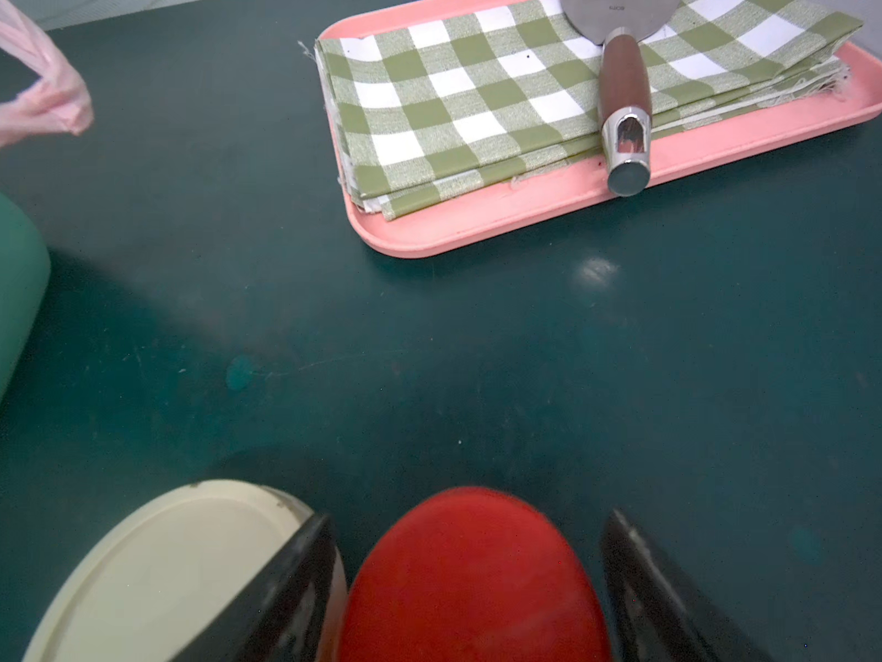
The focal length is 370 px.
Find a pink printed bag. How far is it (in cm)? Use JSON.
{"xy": [51, 106], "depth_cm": 10.3}
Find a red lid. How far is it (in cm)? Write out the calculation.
Position in the image: (470, 587)
Opposite edges: (358, 574), (585, 574)
Size in the image = 585 - 358 = 227 px
Real size ≈ 5.0 cm
Distance = focal length * real size / size in the image = 370 * 5.0 / 227 = 8.1 cm
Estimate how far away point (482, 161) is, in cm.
20.2
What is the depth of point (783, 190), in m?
0.193
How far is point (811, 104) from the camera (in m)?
0.219
